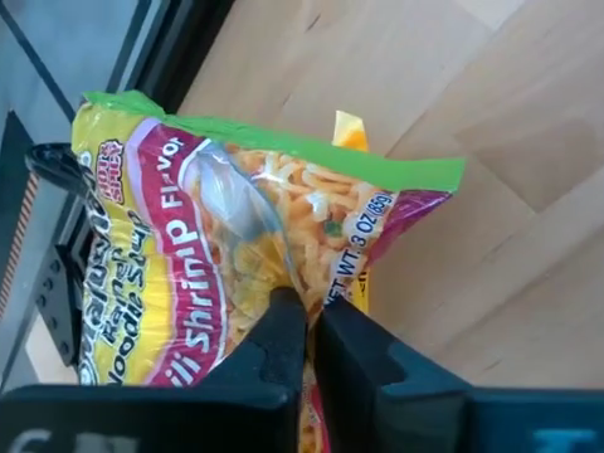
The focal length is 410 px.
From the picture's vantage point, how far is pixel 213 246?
0.116 metres

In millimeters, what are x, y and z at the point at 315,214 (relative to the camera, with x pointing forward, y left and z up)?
(100, -3, 3)

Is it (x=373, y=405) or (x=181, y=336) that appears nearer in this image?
(x=373, y=405)

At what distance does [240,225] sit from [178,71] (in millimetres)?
120

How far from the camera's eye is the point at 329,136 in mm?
149

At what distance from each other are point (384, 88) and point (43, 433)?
13.1cm

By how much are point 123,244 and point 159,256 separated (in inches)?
0.67

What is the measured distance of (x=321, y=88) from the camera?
149 millimetres

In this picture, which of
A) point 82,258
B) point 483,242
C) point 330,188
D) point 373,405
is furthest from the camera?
point 82,258

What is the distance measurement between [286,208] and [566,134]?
76 millimetres

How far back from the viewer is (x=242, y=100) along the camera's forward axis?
169 millimetres

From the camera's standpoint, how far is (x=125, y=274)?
131 millimetres

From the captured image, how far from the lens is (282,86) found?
0.517 feet

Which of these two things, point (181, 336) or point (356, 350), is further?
point (181, 336)

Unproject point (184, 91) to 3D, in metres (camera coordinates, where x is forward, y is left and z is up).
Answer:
(0.191, 0.057, 0.065)

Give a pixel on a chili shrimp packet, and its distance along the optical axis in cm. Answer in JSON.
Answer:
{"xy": [238, 239], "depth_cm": 11.1}

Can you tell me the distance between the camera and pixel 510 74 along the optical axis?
11.7cm

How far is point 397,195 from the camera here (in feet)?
0.328
